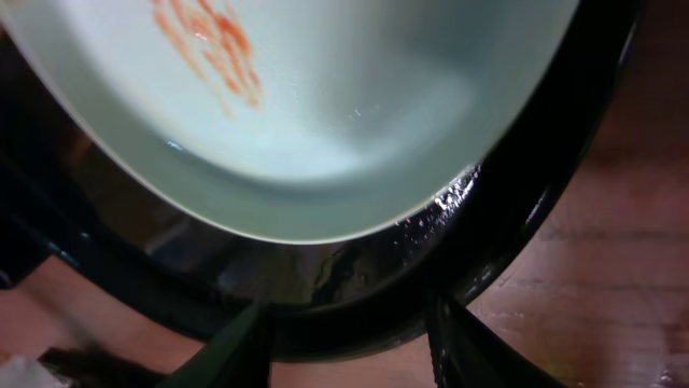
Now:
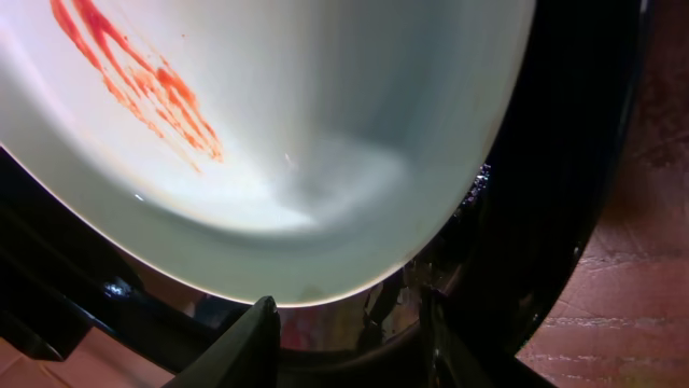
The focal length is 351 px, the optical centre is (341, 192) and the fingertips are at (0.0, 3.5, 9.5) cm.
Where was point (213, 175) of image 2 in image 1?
[246, 121]
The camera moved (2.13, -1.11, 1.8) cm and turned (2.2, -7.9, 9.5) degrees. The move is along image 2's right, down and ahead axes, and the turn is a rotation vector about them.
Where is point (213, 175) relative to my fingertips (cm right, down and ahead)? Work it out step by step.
Same point in image 1: (246, 121)
Lens distortion: small
Corrected for the turn = (246, 121) rotated by (-2.2, 7.9, -9.5) degrees = (288, 149)
Parallax in x = 288 - 213 = 75 px
Pixels from centre = 288 - 341 = -53 px
Depth = (focal length · move right - pixels from centre · move ahead) / parallax = (351 · 2.13 - (-53) · 1.8) / 75 = (747.63 - (-95.4)) / 75 = 843.03 / 75 = 11.2 cm
Right of the camera = (x - centre x) · depth / focal length = (213 - 341) · 11.2 / 351 = -4.1 cm
Down from the camera = (y - centre y) · depth / focal length = (175 - 192) · 11.2 / 351 = -0.5 cm
From the fingertips = (right, down, depth) - fingertips = (-4.1, -0.5, 11.2) - (0.0, 3.5, 9.5) = (-4.1, -4.0, 1.7) cm
If I closed now, would that point be between the fingertips? no
